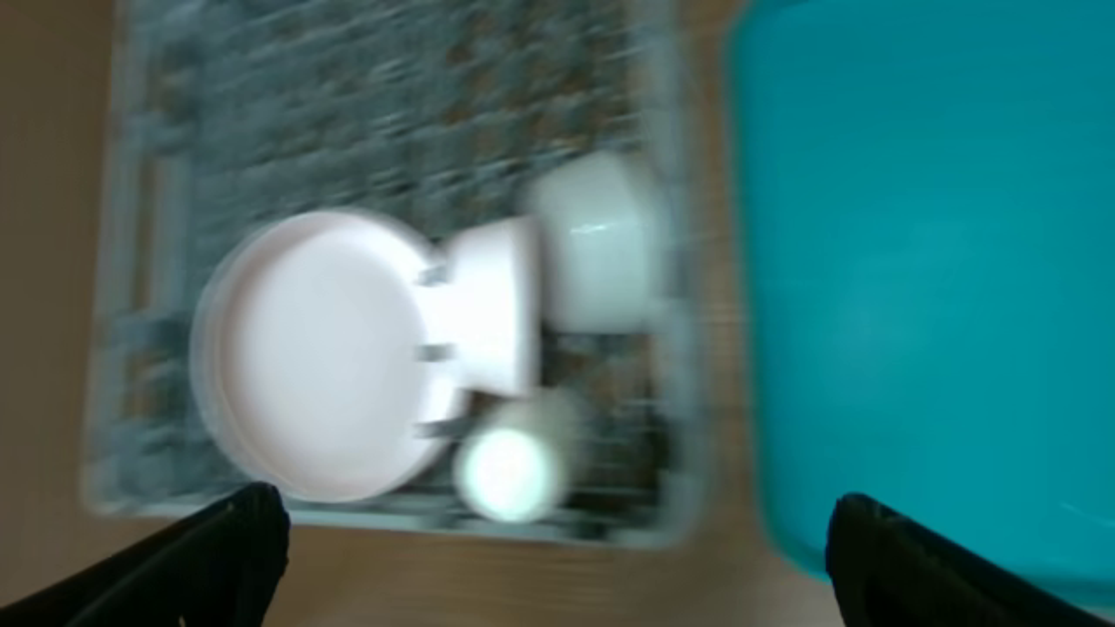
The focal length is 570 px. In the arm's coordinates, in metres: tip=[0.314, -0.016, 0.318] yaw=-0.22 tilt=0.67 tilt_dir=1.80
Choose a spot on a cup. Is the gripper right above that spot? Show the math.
Cup: at (594, 201)
Where the gripper would land: (692, 432)
Offset right in the image ≈ -0.048 m
Offset up in the image ≈ 0.128 m
Image right, in the arm's axes = (cos(yaw), sin(yaw)) = (cos(-0.22), sin(-0.22)) = (0.976, -0.218)
Image up, in the arm's axes = (-sin(yaw), cos(yaw)) = (0.218, 0.976)
Move = offset right × image right + offset up × image up = -0.048 × (0.976, -0.218) + 0.128 × (0.218, 0.976) = (-0.019, 0.135) m
Goal = tip + move = (0.314, -0.016) + (-0.019, 0.135) = (0.295, 0.119) m
Length of the move = √((-0.019)² + 0.135²) = 0.136 m
Lined up (within 0.02 m)? 0.136 ≥ 0.02, so no
